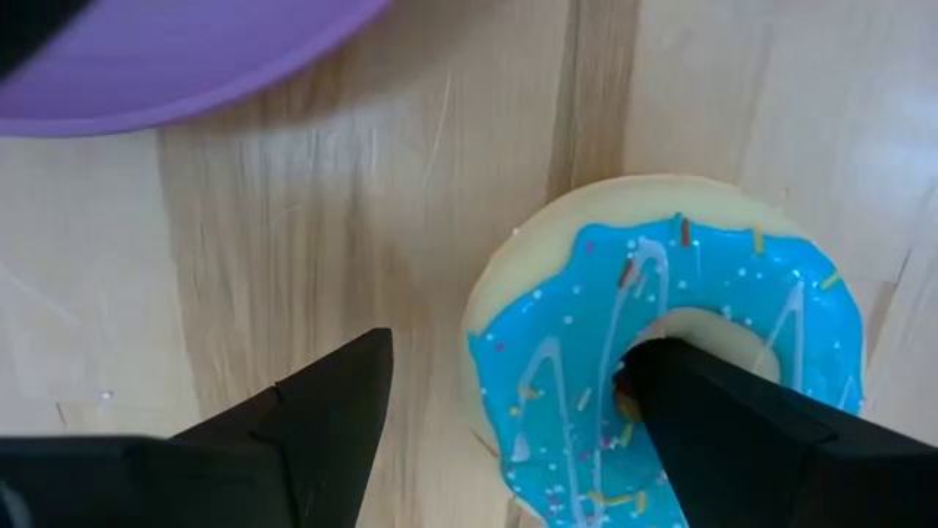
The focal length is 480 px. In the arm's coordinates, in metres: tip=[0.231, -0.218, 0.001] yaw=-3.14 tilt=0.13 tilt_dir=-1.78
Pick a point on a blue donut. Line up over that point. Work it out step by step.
Blue donut: at (584, 330)
Going straight down, the gripper lands at: (516, 352)
Gap right in the image ≈ 0.009 m
Gap up in the image ≈ 0.013 m
Image right, in the arm's axes = (cos(yaw), sin(yaw)) = (cos(-3.14), sin(-3.14)) = (-1.000, -0.002)
Image up, in the arm's axes = (-sin(yaw), cos(yaw)) = (0.002, -1.000)
Move = gap right × image right + gap up × image up = 0.009 × (-1.000, -0.002) + 0.013 × (0.002, -1.000) = (-0.009, -0.013) m
New position = tip + move = (0.231, -0.218) + (-0.009, -0.013) = (0.222, -0.231) m
Length of the move = √((-0.009)² + (-0.013)²) = 0.016 m
Lined up already (within 0.02 m)? 0.016 < 0.02, so yes
